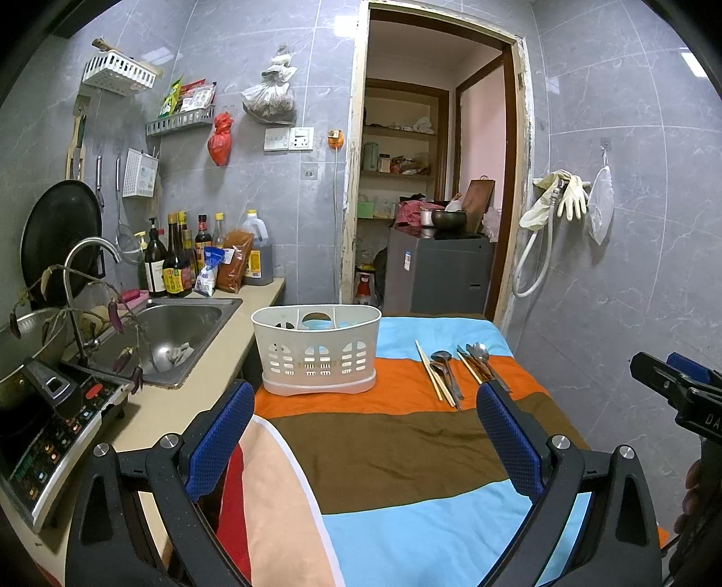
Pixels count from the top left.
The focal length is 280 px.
The Euclidean distance from the surface at x=367, y=446 to the surface at x=338, y=397 measures 0.11 metres.
From the lens, the surface at x=454, y=275 is about 1.46 metres away.
From where the picture was taken, the surface at x=422, y=156 is about 2.10 metres away.
